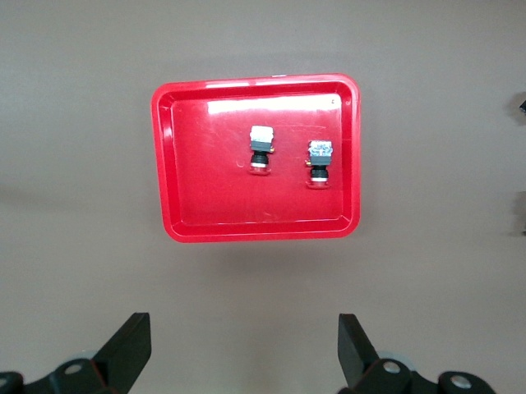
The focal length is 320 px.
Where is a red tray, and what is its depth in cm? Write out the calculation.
Pixel: (212, 200)
Edges: (157, 161), (359, 155)
Span in the image = sqrt((359 - 157)**2 + (161 - 155)**2) = 202 px
Real span ~ 33.0 cm
Depth = focal length * real span / span in the image = 320 * 33.0 / 202 = 52.3 cm
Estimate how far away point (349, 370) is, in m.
0.130
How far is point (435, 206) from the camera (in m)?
0.551
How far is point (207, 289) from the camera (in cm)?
59.5
